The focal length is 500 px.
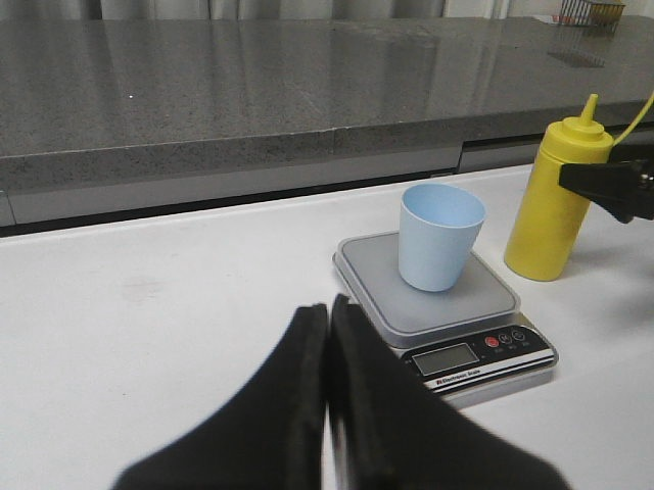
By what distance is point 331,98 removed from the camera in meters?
0.724

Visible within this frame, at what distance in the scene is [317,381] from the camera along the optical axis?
0.279 ft

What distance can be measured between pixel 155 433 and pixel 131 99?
1.486 ft

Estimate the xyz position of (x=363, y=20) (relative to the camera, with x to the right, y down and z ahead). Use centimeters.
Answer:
(8.4, -47.9, 119.7)

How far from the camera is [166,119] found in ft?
2.036

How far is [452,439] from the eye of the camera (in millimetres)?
64

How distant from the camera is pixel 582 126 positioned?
474 mm

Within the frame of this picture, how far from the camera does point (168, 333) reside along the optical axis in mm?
457

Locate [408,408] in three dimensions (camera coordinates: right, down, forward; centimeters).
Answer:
(1.2, 2.7, 7.3)

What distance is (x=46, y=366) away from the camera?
41.8 cm

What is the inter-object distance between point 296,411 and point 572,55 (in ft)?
3.786

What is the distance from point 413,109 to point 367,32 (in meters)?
0.460

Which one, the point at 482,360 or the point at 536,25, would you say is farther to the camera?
the point at 536,25

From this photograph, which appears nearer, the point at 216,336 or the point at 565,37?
the point at 216,336

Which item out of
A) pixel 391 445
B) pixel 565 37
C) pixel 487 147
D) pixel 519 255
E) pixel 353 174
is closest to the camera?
pixel 391 445

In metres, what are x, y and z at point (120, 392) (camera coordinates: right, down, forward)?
(-0.165, 0.135, 0.402)

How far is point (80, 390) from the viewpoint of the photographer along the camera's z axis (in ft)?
1.316

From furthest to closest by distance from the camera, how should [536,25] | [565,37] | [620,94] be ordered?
[536,25], [565,37], [620,94]

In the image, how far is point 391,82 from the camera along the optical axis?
2.652 ft

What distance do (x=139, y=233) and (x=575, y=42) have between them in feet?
3.471

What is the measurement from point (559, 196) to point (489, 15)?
3.268 ft

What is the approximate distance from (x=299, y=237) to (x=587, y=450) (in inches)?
13.80

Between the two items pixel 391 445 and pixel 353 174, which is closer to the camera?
pixel 391 445
